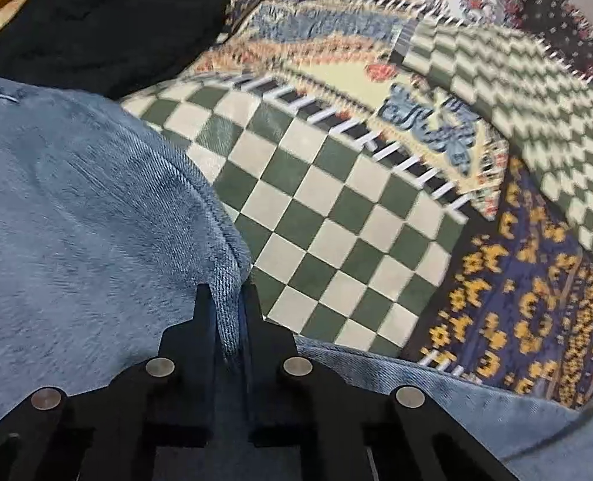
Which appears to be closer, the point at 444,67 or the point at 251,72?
the point at 251,72

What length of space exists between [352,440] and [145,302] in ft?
0.30

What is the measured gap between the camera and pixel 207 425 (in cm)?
6.6

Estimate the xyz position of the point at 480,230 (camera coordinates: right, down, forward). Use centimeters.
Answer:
(8.4, -0.3, 14.9)

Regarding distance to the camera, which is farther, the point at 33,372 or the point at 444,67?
the point at 444,67

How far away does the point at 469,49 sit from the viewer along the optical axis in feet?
0.63

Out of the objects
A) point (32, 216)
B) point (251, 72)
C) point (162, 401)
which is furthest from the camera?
point (251, 72)

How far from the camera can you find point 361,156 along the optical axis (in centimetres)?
13.9

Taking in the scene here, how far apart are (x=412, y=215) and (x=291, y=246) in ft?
0.16

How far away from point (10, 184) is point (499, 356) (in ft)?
0.81

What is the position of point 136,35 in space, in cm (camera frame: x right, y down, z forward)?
(-13.6, -18.3, 26.2)

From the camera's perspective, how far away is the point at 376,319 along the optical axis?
13.7 cm

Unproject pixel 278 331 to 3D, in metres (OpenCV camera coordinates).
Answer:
(-0.004, 0.025, 0.098)

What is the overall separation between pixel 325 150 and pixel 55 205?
4.53 inches

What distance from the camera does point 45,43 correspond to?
25.0cm

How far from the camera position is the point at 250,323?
10.0 cm

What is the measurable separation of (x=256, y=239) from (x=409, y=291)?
64 mm

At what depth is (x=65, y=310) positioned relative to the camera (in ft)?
0.37

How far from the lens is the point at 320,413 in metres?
0.07

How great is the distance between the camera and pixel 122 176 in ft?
0.42

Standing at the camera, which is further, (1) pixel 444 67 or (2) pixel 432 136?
(1) pixel 444 67

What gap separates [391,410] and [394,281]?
72mm

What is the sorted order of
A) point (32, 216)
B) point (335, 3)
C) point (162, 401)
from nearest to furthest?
1. point (162, 401)
2. point (32, 216)
3. point (335, 3)
